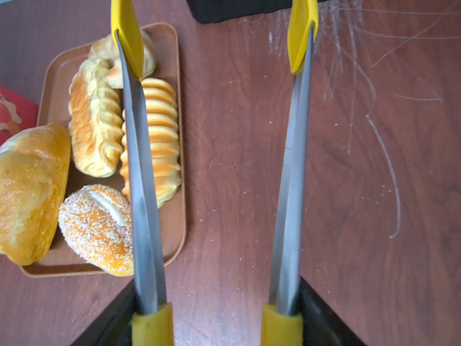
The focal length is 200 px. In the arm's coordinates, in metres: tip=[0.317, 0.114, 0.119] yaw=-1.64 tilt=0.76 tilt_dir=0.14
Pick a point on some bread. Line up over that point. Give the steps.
Bread: at (21, 189)
Going straight down, the gripper lands at: (240, 260)
Offset right in the image ≈ -0.197 m
Offset up in the image ≈ 0.057 m
Image right, in the arm's axes = (cos(yaw), sin(yaw)) = (cos(-1.64), sin(-1.64)) = (-0.069, -0.998)
Image up, in the arm's axes = (-sin(yaw), cos(yaw)) = (0.998, -0.069)
Move = offset right × image right + offset up × image up = -0.197 × (-0.069, -0.998) + 0.057 × (0.998, -0.069) = (0.070, 0.193) m
New position = tip + move = (0.317, 0.114) + (0.070, 0.193) = (0.387, 0.307) m
Distance to move = √(0.070² + 0.193²) = 0.205 m
Lined up before the move (within 0.02 m)? 0.205 ≥ 0.02, so no
